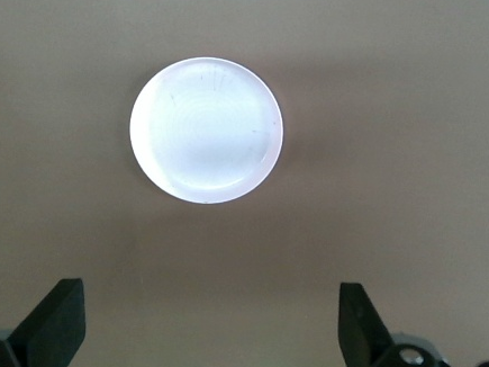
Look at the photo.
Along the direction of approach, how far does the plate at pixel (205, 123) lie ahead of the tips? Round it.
39cm
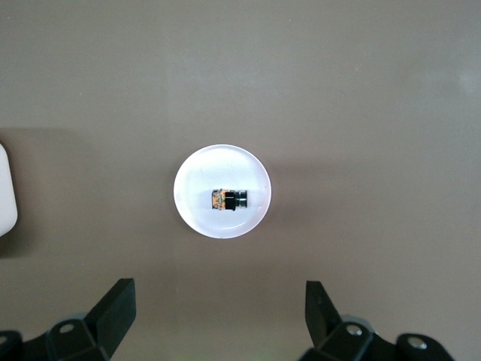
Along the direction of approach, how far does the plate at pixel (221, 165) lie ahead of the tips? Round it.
41cm
